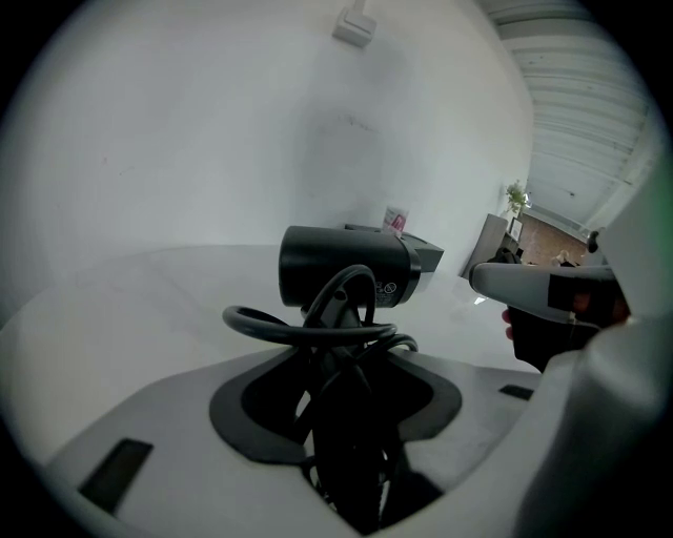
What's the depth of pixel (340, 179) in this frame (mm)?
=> Approximately 342 millimetres
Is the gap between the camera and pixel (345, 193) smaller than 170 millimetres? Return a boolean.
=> False
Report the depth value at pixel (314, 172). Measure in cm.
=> Approximately 31.4 centimetres
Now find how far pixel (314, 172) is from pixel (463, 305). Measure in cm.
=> Approximately 43.6 centimetres
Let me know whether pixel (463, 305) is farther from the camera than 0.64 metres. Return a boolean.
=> False
